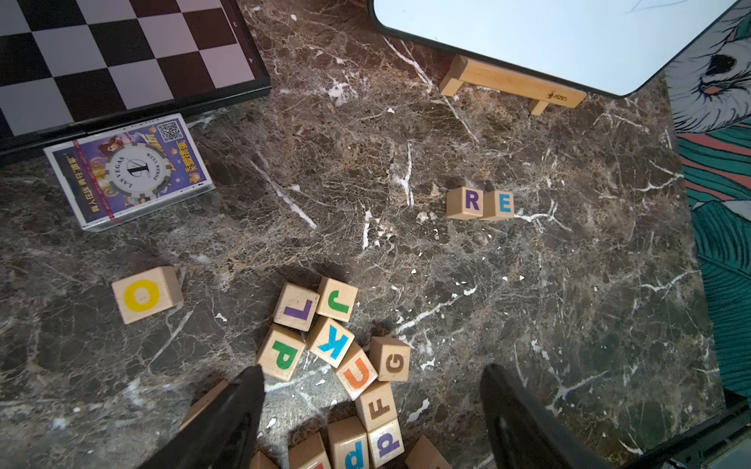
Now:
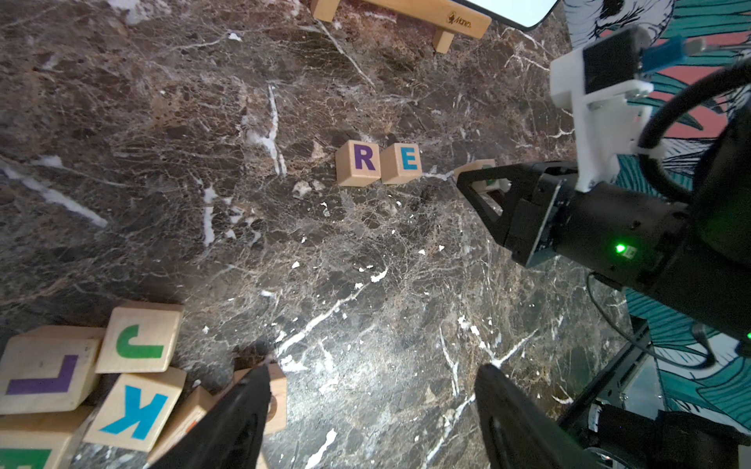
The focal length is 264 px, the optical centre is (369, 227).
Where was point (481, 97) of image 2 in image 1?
[568, 152]
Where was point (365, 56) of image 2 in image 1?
[474, 120]
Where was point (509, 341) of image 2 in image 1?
[577, 373]
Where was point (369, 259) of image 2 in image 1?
[464, 277]
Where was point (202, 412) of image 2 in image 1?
[363, 353]
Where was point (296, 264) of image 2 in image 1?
[414, 271]
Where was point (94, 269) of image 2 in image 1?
[308, 253]
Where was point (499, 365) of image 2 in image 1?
[565, 392]
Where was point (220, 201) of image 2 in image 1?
[373, 220]
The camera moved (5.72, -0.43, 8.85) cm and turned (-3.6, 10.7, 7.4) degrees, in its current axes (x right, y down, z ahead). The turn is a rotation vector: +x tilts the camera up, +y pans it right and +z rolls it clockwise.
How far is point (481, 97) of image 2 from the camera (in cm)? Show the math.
Match in image 1: (568, 152)
Lens distortion: small, but non-square pixels can throw off triangulation
Depth ≈ 36.1 cm
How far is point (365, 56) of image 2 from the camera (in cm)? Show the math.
Match in image 1: (474, 120)
Lens distortion: small, but non-square pixels can throw off triangulation
Depth ≈ 27.0 cm
